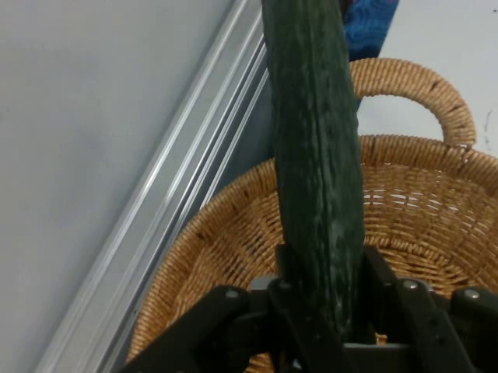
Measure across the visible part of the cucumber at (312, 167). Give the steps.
Physical span ~ 2.8 cm
Opposite edges: (276, 171), (360, 164)
Apparent span = sqrt((360 - 276)**2 + (171 - 164)**2) = 84 px
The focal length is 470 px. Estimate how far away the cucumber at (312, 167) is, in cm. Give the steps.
Depth = focal length * physical span / apparent span = 470 * 2.8 / 84 = 15.7 cm
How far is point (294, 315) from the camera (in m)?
0.113
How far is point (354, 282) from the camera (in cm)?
15.0
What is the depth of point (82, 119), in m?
0.377
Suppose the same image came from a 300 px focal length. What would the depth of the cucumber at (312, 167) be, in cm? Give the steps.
Depth = focal length * physical span / apparent span = 300 * 2.8 / 84 = 10.0 cm
